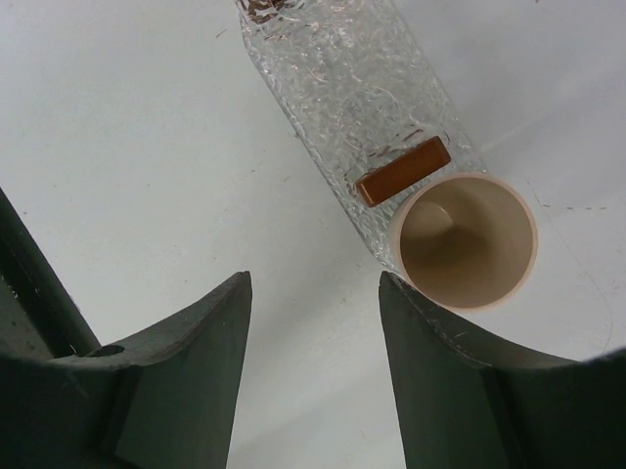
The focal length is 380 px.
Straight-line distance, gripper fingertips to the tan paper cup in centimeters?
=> 17.8 cm.
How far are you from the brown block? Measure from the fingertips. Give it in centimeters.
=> 11.8 cm.
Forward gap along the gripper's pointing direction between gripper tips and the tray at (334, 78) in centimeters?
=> 21.2 cm.
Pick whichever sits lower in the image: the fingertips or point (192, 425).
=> Point (192, 425).
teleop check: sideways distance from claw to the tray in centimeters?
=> Right: 1.5 cm.
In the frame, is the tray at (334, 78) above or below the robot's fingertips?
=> Above.
